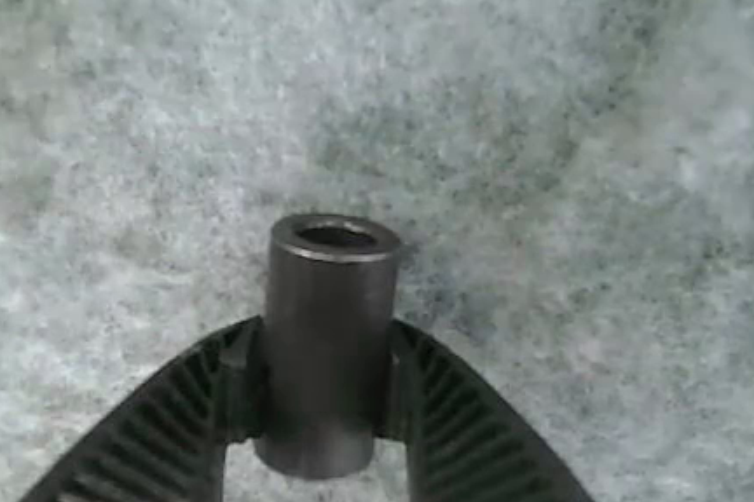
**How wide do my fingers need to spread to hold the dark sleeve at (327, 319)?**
1.8 centimetres.

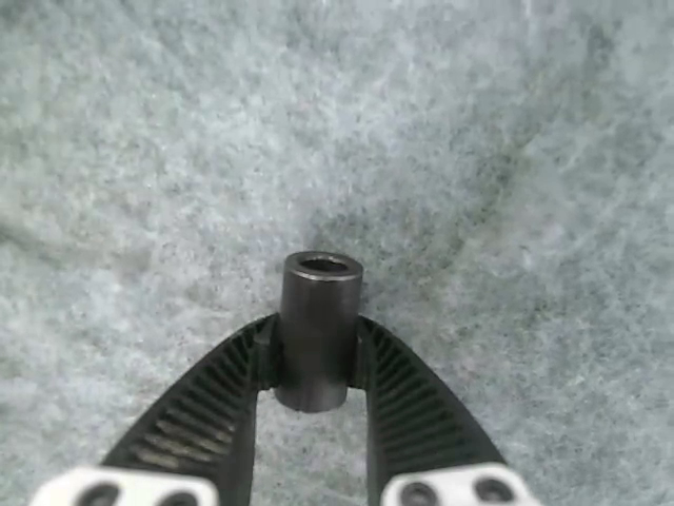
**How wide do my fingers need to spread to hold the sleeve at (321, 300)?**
1.8 centimetres.

